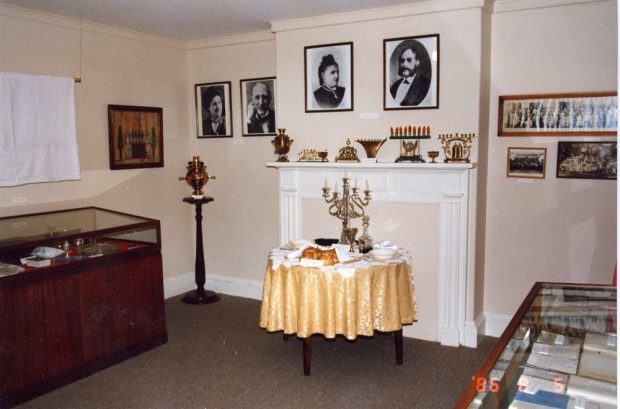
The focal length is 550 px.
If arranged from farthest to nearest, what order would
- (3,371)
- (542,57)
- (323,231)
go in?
(323,231) > (542,57) > (3,371)

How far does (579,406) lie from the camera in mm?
1845

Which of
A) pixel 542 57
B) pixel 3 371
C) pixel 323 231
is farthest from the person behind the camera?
pixel 323 231

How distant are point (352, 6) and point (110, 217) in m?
2.55

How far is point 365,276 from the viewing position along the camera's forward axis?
3.67 m

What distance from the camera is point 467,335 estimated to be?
4.36 m

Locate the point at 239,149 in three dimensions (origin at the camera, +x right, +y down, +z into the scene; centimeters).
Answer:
(-73, -57, 564)

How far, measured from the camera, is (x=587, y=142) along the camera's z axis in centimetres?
408

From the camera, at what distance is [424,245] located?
4.46m

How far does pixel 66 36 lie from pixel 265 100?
6.05ft

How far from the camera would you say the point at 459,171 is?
13.8ft

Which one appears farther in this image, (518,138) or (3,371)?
(518,138)

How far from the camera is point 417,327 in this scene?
4.55 m

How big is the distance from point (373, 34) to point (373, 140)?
87cm

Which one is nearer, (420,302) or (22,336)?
(22,336)

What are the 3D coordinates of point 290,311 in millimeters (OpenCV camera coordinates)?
(-134, 737, 3768)

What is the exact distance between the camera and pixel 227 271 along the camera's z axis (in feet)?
19.4

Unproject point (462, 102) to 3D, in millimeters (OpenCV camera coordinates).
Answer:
(1182, -791, 4238)

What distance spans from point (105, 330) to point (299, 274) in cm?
151

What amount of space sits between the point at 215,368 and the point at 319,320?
2.98 ft

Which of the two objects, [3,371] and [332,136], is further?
[332,136]

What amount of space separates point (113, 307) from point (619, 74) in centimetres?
388

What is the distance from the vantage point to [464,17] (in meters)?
4.12
